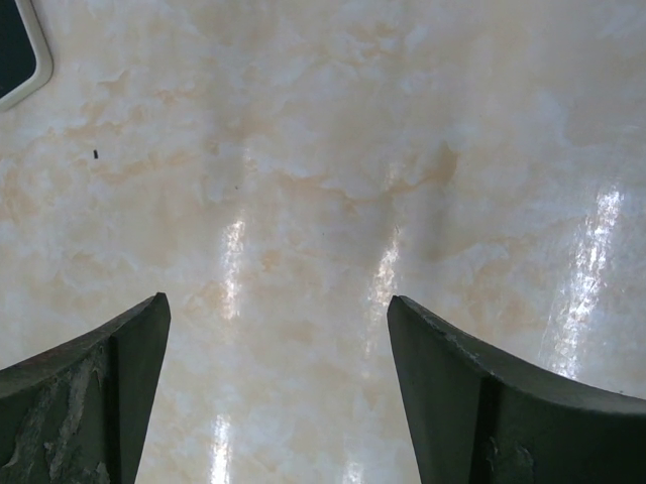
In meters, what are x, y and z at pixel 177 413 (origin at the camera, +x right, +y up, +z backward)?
(-0.108, -0.127, -0.312)

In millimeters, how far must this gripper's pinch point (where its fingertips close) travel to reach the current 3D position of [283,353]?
137

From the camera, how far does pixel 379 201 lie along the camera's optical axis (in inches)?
9.49

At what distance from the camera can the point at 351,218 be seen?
247 mm

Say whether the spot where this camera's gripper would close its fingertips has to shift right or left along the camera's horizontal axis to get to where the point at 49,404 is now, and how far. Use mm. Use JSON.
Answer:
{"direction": "left", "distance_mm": 31}

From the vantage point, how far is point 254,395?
0.943 feet

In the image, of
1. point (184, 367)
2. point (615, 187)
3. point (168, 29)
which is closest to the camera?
point (615, 187)

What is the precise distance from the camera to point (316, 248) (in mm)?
257

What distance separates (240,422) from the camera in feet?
0.969

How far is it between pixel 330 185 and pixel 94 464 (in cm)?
18.6

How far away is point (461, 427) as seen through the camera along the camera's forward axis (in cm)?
9.1

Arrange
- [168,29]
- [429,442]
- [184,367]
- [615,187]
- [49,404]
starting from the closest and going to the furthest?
1. [49,404]
2. [429,442]
3. [615,187]
4. [168,29]
5. [184,367]

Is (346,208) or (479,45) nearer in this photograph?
(479,45)

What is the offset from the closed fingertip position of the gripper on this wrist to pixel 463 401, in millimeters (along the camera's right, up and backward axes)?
(44, -11, 58)

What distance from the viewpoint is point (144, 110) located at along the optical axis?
277 millimetres

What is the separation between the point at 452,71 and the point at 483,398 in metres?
0.182

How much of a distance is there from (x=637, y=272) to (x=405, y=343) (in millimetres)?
145

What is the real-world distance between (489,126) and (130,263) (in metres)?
0.244

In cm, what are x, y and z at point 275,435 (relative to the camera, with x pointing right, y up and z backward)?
(-3.2, -12.9, -28.8)

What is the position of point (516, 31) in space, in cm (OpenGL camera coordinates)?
(8.9, 9.8, -20.9)

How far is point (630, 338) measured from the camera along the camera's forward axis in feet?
0.709

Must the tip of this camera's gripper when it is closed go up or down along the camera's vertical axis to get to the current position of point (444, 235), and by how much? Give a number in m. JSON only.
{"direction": "up", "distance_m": 0.025}

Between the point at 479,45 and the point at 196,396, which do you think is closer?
the point at 479,45

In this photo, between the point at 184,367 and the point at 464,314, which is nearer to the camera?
the point at 464,314

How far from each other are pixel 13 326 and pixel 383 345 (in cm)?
31.7

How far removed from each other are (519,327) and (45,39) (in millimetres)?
355

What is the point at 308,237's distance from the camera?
0.844 feet
